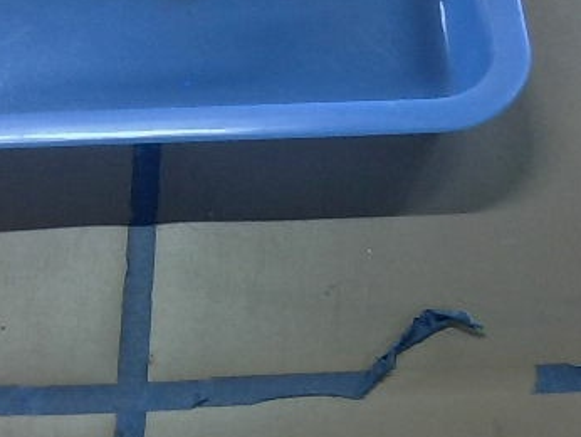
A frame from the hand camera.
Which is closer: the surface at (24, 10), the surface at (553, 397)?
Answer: surface at (553, 397)
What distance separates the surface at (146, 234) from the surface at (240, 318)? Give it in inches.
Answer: 1.9
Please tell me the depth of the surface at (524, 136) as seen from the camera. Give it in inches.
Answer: 12.0
